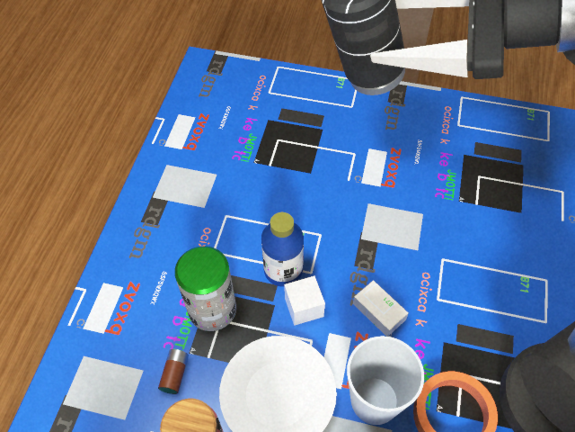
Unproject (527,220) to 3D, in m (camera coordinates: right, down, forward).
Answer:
(0.359, 0.007, 0.917)

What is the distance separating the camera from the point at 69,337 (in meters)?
0.823

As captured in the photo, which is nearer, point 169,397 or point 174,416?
point 174,416

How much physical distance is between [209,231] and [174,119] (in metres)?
0.233

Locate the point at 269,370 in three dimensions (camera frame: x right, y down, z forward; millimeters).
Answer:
(-24, 199, 792)

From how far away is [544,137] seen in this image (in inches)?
39.53

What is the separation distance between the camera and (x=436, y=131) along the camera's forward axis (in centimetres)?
101.2

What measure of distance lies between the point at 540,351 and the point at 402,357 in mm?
151

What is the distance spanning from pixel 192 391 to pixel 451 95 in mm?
650

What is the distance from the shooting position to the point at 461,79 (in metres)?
2.046

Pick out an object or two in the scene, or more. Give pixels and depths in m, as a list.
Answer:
- box (380, 308): 0.816 m
- bottle (282, 249): 0.783 m

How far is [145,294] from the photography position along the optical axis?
0.856 m

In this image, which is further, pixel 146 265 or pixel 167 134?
pixel 167 134

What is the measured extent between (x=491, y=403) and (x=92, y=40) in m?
1.898

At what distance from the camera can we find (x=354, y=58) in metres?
0.720

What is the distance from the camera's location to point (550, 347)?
64.9 cm

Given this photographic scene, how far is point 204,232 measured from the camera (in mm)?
910

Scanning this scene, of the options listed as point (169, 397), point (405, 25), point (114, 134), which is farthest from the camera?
point (114, 134)
